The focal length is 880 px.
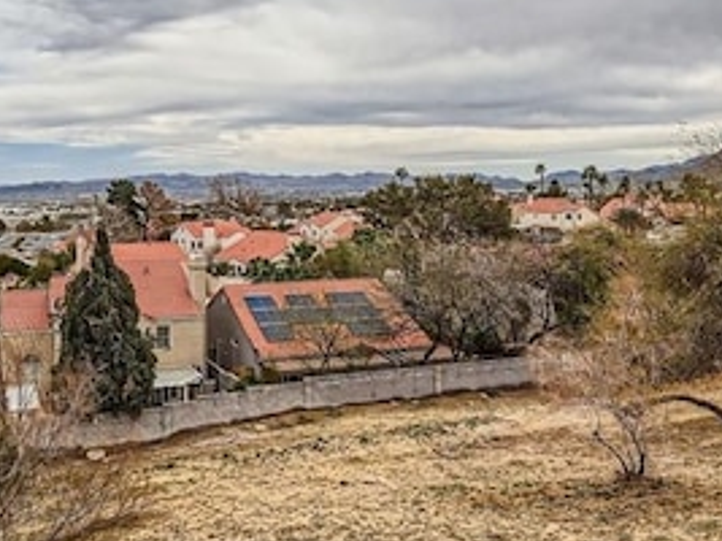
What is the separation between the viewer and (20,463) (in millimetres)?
14467

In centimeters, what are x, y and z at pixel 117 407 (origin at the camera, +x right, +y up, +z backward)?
(-789, -443, -2800)

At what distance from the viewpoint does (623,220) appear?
5887 centimetres

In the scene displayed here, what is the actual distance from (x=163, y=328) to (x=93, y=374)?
1012cm

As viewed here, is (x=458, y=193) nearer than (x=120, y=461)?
No

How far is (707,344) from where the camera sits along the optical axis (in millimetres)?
23574

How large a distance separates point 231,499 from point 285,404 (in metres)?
13.1

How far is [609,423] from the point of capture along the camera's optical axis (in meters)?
22.4

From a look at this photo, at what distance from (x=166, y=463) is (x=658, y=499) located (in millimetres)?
13123

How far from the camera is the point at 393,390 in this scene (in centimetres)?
3326

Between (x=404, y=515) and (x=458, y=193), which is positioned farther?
(x=458, y=193)

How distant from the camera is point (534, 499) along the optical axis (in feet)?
54.9

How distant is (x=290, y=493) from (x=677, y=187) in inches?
508

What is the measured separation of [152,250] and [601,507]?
28.6 m

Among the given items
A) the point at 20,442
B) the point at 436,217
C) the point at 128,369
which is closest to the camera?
the point at 20,442

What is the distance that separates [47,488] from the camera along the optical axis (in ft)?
56.0

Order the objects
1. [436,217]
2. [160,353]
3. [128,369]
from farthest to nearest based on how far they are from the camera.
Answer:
1. [436,217]
2. [160,353]
3. [128,369]

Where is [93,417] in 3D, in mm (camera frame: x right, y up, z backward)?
(-8481, -4683, -27280)

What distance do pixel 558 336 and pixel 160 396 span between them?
50.9 ft

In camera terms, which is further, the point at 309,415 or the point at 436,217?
the point at 436,217

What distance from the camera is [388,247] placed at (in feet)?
143

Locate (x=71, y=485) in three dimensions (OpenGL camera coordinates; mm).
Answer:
(-5846, -4347, -17418)

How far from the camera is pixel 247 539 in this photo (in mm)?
14451
